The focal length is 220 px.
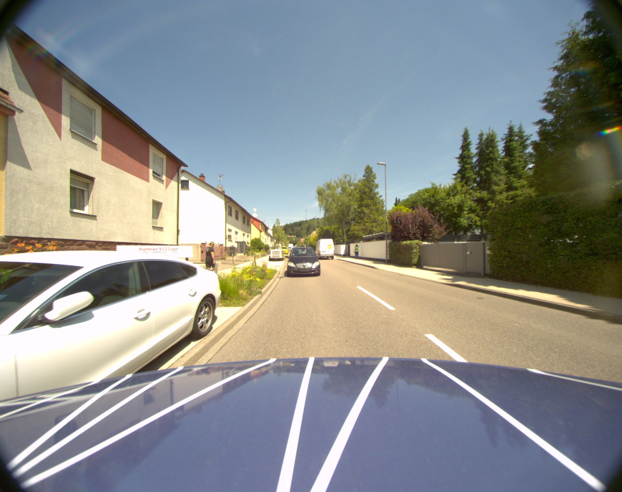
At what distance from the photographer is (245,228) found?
34992mm

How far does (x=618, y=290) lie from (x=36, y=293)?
397 inches

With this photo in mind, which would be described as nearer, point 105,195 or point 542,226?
point 542,226

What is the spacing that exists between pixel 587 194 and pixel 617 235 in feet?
3.86

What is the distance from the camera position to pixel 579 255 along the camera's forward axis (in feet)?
19.3

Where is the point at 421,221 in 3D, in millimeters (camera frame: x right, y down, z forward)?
(7892, -1981, 15860)

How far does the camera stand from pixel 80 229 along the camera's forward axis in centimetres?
778

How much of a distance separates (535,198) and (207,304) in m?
13.4

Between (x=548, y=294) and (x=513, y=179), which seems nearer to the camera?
(x=548, y=294)

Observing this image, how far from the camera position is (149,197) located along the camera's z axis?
11.5 m

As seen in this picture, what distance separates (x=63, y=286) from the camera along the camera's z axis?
1867 mm

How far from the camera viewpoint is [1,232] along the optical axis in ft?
18.7

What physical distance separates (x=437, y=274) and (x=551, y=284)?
5427mm

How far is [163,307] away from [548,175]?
42.6 ft

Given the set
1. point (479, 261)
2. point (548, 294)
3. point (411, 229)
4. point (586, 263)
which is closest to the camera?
point (586, 263)

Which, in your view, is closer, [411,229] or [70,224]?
[70,224]

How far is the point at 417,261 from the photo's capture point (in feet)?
46.3

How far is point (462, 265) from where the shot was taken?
10780mm

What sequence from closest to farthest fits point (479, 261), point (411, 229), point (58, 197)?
point (58, 197), point (479, 261), point (411, 229)

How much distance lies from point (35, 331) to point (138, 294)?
3.16 ft

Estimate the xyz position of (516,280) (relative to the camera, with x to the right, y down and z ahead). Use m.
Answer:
(7.06, 1.10, 7.54)

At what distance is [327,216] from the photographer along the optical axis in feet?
124

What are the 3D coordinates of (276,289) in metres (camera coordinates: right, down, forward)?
(-1.43, 1.65, 8.71)
